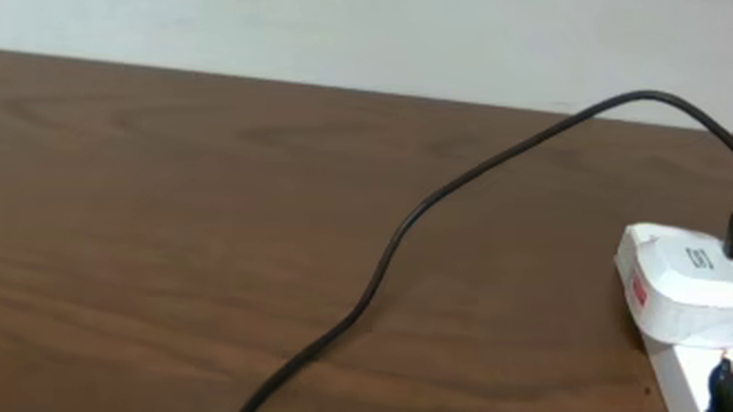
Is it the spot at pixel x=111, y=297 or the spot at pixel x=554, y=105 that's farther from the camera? The spot at pixel x=554, y=105
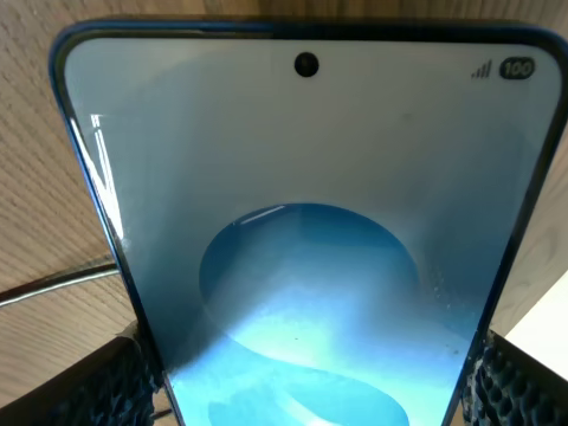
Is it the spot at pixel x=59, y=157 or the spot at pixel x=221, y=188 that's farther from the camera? The spot at pixel x=59, y=157
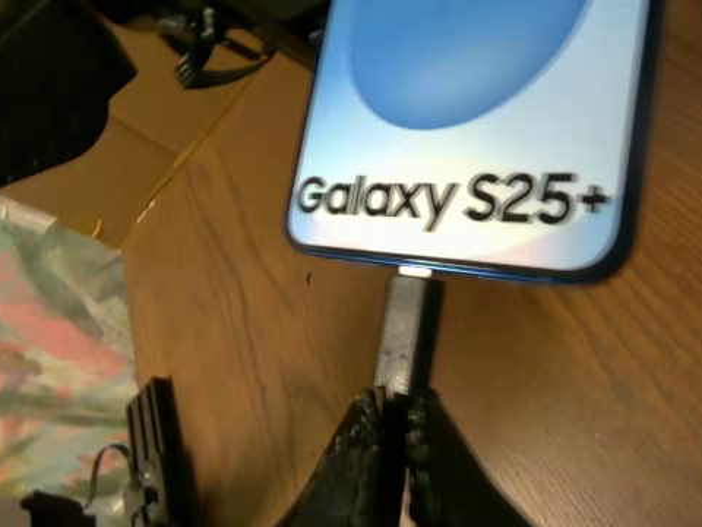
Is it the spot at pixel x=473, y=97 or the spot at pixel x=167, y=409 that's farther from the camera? The spot at pixel x=167, y=409
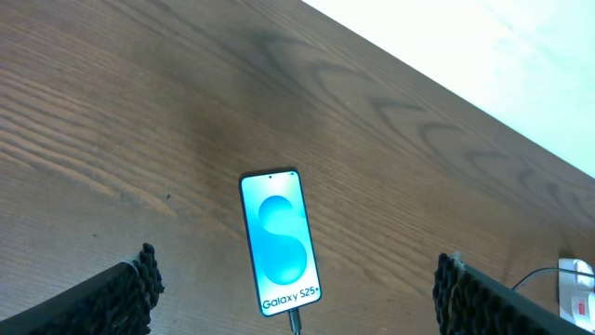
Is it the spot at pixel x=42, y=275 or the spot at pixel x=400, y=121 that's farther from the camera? The spot at pixel x=400, y=121
